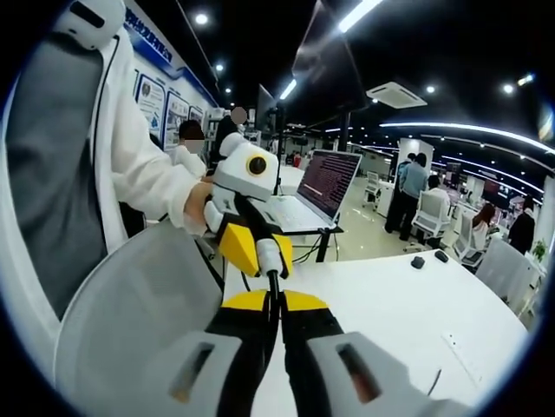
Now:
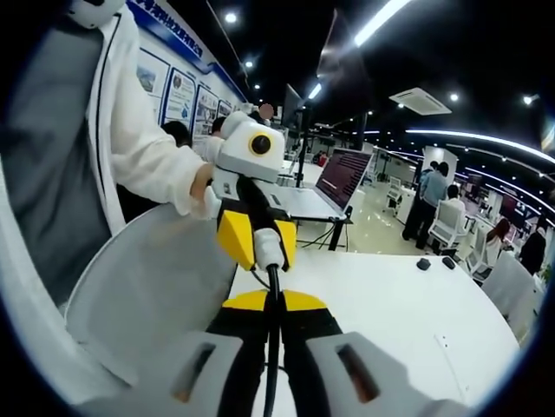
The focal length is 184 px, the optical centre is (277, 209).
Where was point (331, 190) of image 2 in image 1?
[315, 196]
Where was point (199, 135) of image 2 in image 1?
[171, 144]
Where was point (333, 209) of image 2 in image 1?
[321, 219]
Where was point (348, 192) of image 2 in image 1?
[336, 198]
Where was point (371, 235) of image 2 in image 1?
[353, 232]
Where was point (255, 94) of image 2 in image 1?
[226, 98]
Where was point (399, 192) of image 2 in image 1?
[377, 186]
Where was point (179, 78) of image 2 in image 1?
[148, 85]
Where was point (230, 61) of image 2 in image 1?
[200, 64]
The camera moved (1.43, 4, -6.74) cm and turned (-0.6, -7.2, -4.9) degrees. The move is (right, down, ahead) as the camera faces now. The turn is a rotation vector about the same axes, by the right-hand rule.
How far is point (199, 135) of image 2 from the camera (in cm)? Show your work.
Match in image 1: (171, 144)
Lens distortion: too large to triangulate
Depth by eye ≈ 258.0 cm
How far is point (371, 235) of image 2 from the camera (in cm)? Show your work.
Match in image 1: (353, 232)
Lens distortion: too large to triangulate
Depth by eye ≈ 278.3 cm
